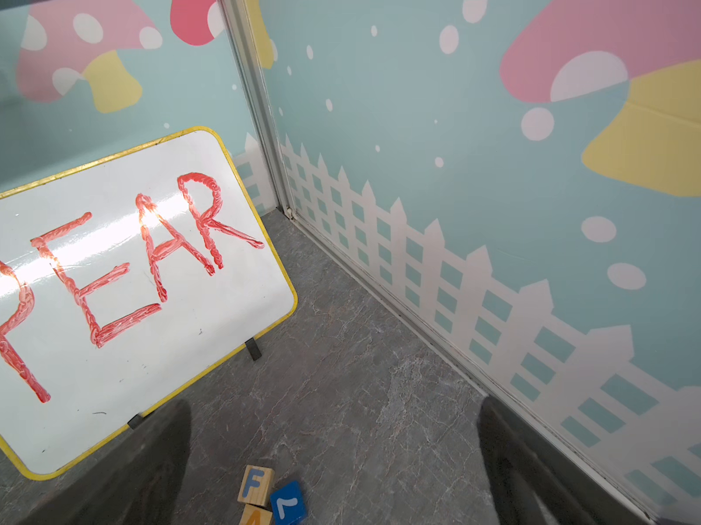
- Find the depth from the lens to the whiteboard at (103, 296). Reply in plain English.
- The camera is separated from the whiteboard at (103, 296) by 33.7cm.
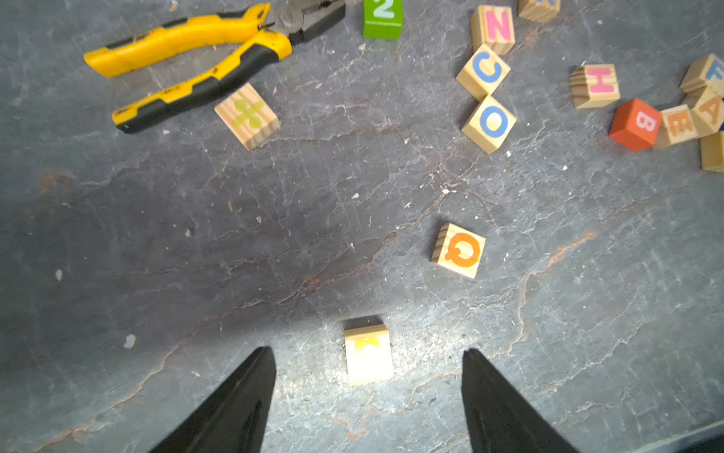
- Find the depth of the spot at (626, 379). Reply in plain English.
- The camera is separated from the spot at (626, 379) by 20.5cm.
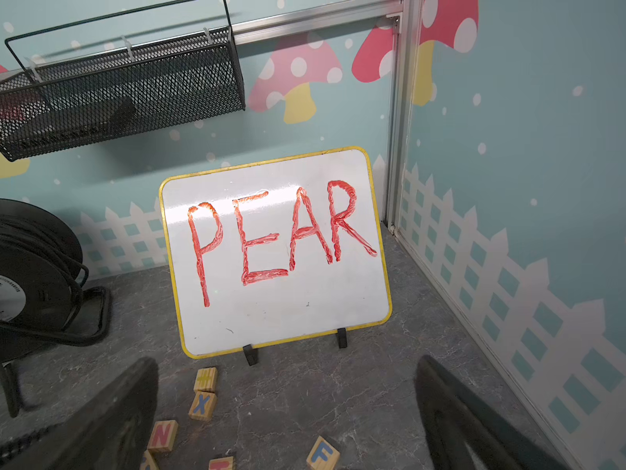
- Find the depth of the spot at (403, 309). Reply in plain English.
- The camera is separated from the spot at (403, 309) by 50.2cm.
